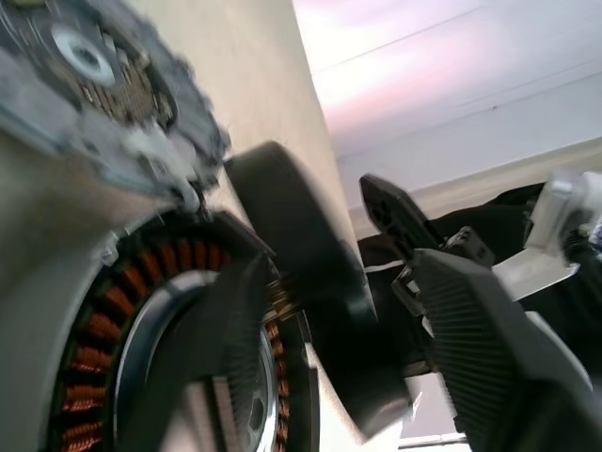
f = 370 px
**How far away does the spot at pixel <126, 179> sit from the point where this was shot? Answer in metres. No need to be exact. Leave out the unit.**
0.09

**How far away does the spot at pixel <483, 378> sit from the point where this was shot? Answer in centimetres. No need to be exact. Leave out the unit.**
7

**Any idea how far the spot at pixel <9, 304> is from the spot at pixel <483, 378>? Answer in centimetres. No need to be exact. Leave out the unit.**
9

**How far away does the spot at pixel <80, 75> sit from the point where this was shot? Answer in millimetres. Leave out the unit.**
96

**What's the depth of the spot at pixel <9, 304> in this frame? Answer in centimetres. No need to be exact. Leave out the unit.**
7

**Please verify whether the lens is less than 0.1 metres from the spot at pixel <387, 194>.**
Nope

